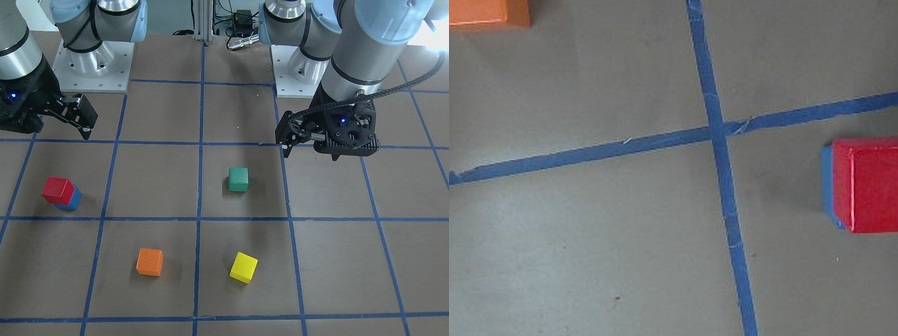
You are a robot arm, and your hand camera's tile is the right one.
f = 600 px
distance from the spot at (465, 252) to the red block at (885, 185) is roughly 30cm
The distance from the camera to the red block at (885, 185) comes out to 33cm.
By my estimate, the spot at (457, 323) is 46cm from the camera.
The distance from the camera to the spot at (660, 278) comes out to 44cm.
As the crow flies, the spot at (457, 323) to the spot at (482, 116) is 16cm.
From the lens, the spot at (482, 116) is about 44cm away.
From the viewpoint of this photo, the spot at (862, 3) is 41cm away.
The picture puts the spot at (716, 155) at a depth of 43cm.
